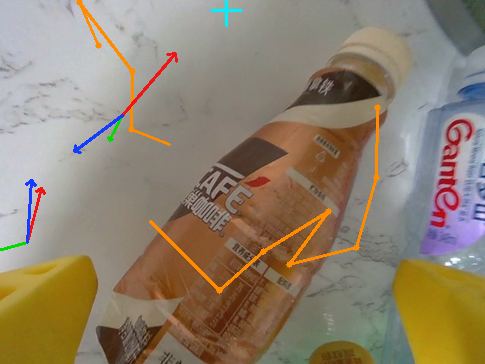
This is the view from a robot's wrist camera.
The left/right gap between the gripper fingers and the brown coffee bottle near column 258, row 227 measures 4 millimeters right.
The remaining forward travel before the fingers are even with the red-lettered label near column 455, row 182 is 44 millimeters.
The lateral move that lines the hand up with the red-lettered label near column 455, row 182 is 91 millimeters right.
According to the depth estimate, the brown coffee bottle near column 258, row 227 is 94 millimeters from the camera.
